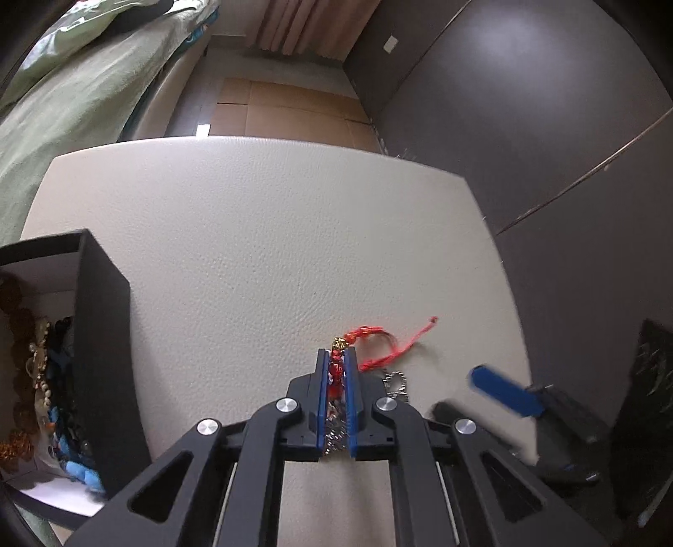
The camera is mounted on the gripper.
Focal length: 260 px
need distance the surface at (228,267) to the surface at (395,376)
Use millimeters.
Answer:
About 120 millimeters.
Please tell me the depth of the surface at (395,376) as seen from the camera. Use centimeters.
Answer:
Roughly 15.4 centimeters from the viewpoint.
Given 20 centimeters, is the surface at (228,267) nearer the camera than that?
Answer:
yes
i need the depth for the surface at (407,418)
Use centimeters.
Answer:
Looks like 7.6 centimeters.
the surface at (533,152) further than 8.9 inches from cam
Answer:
yes
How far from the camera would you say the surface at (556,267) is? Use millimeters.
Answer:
Looks like 421 millimeters.
